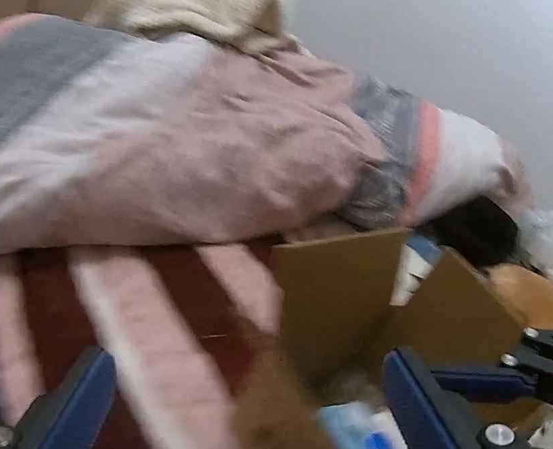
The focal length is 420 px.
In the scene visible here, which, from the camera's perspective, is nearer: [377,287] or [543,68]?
[377,287]

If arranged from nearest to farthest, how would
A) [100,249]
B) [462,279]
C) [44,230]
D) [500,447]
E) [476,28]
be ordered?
[500,447], [462,279], [44,230], [100,249], [476,28]

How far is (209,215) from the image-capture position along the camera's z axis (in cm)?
49.2

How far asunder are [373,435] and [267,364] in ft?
0.357

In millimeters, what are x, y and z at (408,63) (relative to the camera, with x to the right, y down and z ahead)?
(777, -938, 2203)

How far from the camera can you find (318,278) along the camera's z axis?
276 millimetres

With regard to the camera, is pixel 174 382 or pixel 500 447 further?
pixel 174 382

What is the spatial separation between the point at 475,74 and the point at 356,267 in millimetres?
2058

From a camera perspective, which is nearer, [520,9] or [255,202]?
[255,202]

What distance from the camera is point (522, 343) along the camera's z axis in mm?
189

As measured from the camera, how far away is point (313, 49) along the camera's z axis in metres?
2.759

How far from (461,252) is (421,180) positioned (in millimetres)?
144

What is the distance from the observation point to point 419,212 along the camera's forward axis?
670 mm

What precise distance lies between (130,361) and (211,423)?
0.297 feet

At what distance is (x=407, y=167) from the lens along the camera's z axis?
661mm

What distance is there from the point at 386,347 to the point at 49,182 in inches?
14.34

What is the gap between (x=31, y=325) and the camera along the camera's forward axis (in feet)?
1.092

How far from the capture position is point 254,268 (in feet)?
1.615

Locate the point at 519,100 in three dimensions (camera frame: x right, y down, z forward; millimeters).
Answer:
(1211, -620, 1734)

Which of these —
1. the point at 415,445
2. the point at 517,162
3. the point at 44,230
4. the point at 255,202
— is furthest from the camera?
the point at 517,162

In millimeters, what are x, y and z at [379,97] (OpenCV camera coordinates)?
(220, -269, 833)

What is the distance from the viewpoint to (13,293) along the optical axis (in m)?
0.358

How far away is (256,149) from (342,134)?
0.134 m
